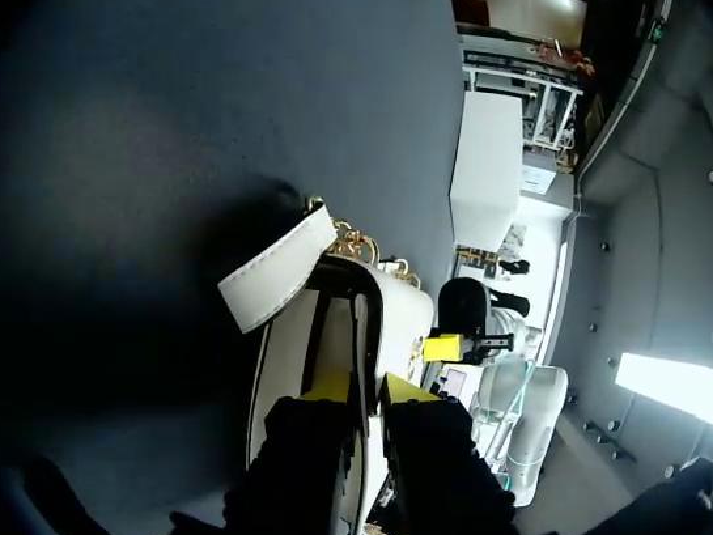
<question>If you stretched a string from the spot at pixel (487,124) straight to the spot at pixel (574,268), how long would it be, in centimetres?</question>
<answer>roughly 513.8 cm</answer>
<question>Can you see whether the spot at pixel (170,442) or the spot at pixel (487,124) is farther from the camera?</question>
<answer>The spot at pixel (487,124).</answer>
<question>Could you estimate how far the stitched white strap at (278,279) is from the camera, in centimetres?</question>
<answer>Maybe 8.9 cm.</answer>
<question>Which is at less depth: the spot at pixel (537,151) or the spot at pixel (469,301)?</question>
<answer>The spot at pixel (469,301) is the nearer one.</answer>
